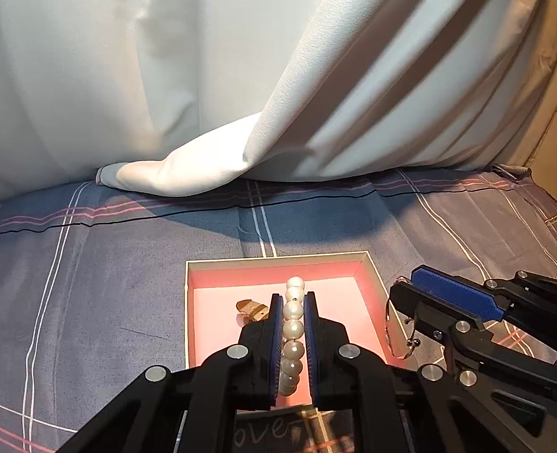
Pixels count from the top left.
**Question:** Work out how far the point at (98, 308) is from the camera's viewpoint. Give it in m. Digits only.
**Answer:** 0.243

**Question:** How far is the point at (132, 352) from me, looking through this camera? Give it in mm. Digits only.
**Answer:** 214

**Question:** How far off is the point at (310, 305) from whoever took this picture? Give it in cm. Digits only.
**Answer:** 10.7

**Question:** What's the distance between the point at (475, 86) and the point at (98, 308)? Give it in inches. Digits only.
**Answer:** 22.5

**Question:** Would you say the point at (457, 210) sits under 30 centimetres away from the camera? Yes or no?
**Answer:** No

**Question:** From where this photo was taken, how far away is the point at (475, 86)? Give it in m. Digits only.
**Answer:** 0.271

